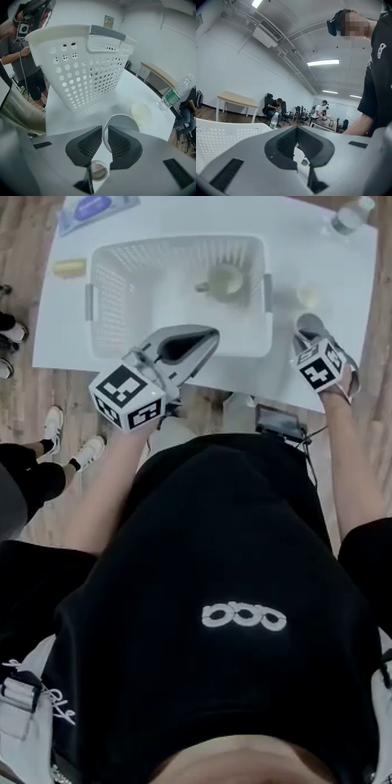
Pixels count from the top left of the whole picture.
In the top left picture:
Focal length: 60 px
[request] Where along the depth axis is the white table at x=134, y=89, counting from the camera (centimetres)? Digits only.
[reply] 30.1
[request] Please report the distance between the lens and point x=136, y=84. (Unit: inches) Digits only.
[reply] 13.3
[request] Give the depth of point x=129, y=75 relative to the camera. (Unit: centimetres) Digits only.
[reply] 40.1
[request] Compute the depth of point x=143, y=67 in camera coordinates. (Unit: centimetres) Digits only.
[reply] 166.9
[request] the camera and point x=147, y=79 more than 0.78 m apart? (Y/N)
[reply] Y.
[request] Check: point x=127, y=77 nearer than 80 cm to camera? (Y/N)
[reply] Y.
